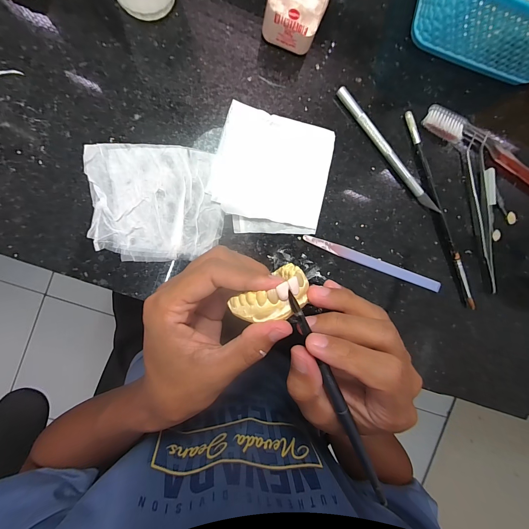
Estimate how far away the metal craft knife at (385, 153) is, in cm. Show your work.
Edges: (338, 89), (431, 210)
Real size across the line of sight ≈ 13.5 cm
Apparent size = √((431 - 338)² + (210 - 89)²) = 153 px
Focal length ≈ 280 px
Depth = focal length × real size / apparent size = 280 × 13.5 / 153 = 24.7 cm
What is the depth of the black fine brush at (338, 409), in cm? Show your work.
Edges: (289, 294), (385, 506)
Real size across the line of sight ≈ 14.6 cm
Apparent size = √((385 - 289)² + (506 - 294)²) = 233 px
Depth = focal length × real size / apparent size = 280 × 14.6 / 233 = 17.5 cm
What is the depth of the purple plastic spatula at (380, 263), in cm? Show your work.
Edges: (303, 237), (440, 288)
Real size across the line of sight ≈ 13.2 cm
Apparent size = √((440 - 303)² + (288 - 237)²) = 146 px
Depth = focal length × real size / apparent size = 280 × 13.2 / 146 = 25.3 cm
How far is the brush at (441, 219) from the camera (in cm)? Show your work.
Edges: (405, 111), (472, 309)
Real size across the line of sight ≈ 19.2 cm
Apparent size = √((472 - 405)² + (309 - 111)²) = 209 px
Depth = focal length × real size / apparent size = 280 × 19.2 / 209 = 25.7 cm
